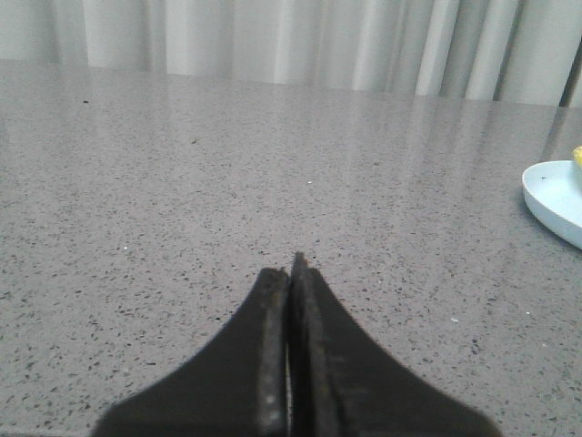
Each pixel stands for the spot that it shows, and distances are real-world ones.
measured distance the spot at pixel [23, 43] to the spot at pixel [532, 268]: 30.6 inches.
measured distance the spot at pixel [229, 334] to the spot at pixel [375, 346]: 1.1 inches.
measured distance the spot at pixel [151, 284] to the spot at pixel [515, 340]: 7.4 inches.
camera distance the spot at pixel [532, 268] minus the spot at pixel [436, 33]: -16.4 inches.
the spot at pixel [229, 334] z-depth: 3.3 inches.
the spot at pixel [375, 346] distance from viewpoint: 3.2 inches.
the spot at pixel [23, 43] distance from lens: 28.1 inches.
